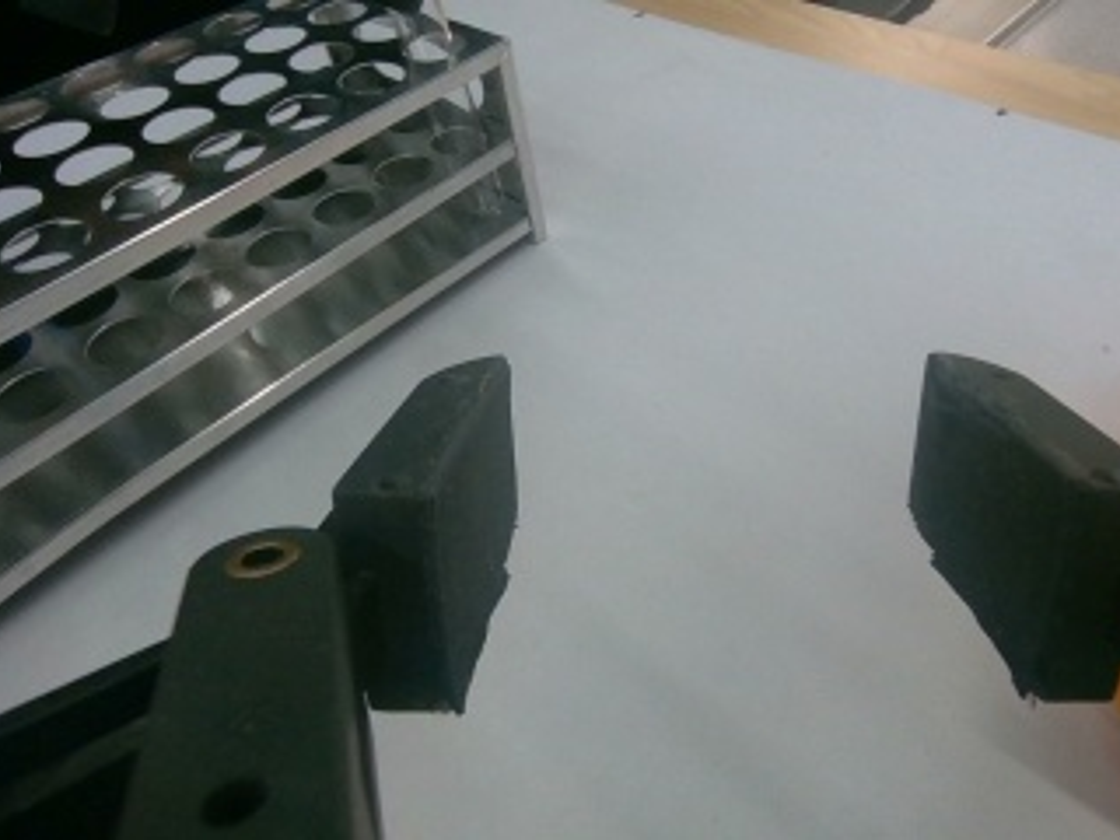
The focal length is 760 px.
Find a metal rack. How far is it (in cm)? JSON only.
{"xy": [215, 201], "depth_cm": 18.3}
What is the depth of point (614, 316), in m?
0.255
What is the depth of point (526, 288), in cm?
26.6
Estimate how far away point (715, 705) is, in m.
0.170
